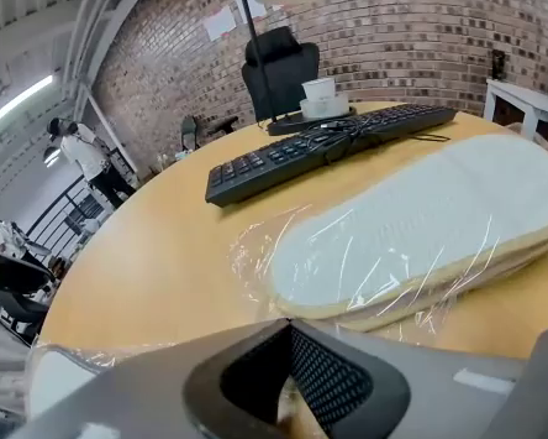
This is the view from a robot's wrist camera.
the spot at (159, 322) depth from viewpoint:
0.136 meters
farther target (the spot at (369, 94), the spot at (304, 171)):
The spot at (369, 94)
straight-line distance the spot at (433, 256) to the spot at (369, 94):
1.499 meters
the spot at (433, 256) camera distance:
0.093 meters
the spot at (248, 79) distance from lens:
1.074 meters
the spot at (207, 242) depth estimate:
0.195 meters
